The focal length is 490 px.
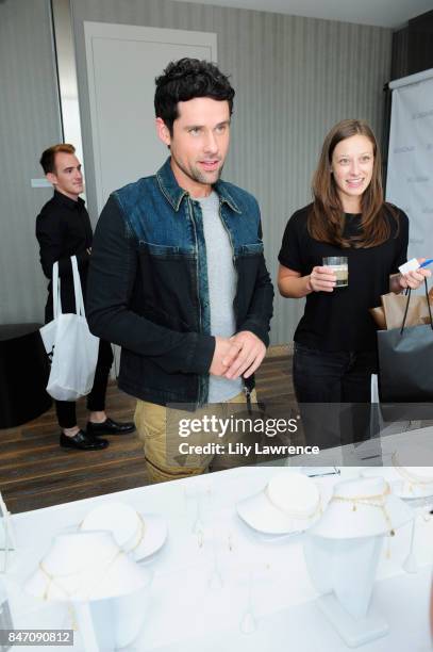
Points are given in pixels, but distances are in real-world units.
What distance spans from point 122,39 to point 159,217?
9.63ft

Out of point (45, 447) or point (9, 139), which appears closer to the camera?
point (45, 447)

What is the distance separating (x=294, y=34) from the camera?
13.3 feet

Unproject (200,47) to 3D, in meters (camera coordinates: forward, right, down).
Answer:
(3.80, -0.12, -2.17)

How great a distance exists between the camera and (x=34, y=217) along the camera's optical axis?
368 cm

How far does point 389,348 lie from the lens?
4.65ft

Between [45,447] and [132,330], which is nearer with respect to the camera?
[132,330]

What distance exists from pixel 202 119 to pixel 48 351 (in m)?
1.66

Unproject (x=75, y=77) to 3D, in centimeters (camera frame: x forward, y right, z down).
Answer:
(346, -101, -177)

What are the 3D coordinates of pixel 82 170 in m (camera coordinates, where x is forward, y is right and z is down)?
(3.64, -1.00, -1.16)

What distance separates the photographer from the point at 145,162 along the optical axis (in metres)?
3.80

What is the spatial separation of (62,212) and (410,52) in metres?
3.32

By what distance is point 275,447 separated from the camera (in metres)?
1.15

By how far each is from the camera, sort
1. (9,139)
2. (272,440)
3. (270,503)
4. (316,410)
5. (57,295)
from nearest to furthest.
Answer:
(270,503), (272,440), (316,410), (57,295), (9,139)

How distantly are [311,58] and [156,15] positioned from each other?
135 centimetres

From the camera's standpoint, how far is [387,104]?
14.5 feet

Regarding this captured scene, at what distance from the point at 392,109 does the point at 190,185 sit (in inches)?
140

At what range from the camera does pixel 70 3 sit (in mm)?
3369

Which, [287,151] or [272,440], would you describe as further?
[287,151]

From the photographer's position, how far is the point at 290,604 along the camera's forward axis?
0.81 meters

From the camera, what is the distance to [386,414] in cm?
145

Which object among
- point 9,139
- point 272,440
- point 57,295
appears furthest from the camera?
point 9,139

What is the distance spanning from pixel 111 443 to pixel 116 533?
216 centimetres
